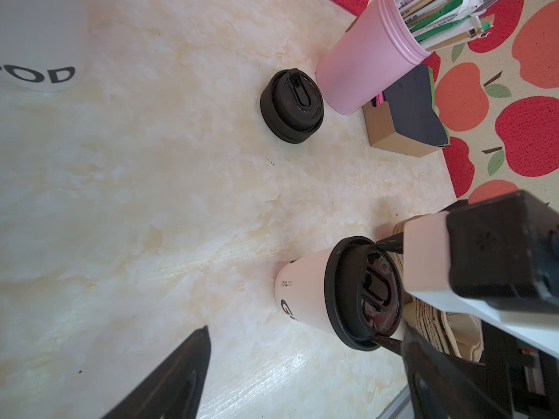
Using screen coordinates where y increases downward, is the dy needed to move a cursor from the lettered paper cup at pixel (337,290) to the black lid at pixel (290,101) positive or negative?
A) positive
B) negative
B
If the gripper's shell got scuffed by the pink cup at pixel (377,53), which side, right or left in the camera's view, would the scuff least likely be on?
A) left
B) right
A
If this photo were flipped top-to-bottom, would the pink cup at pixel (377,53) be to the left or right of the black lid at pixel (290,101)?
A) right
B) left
A
